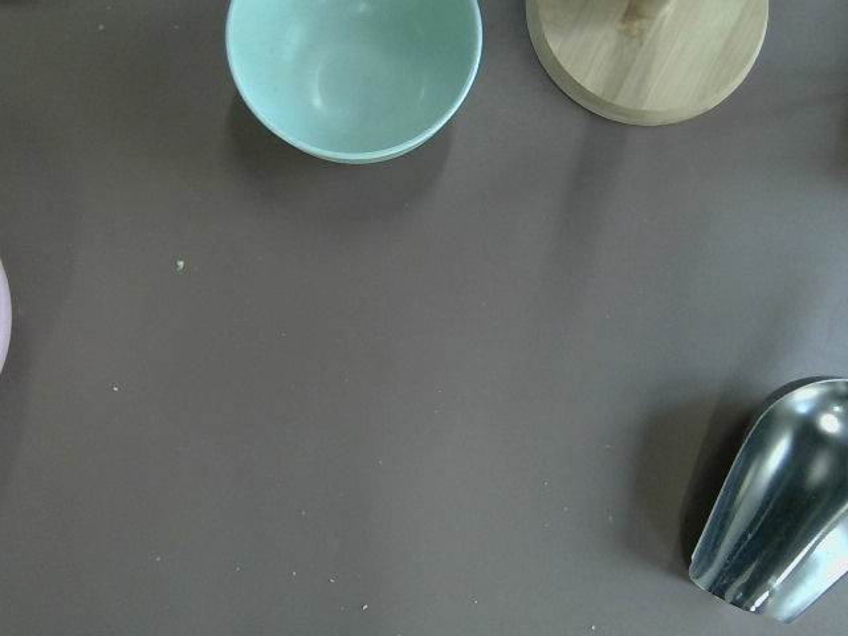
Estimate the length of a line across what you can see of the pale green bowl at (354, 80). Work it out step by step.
Actual size ≈ 12.3 cm
Opposite edges: (235, 81), (472, 81)
Size in pixels = 472 - 235 = 237 px
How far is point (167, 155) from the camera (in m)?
0.372
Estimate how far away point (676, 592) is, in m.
0.361
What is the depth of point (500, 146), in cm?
37.8
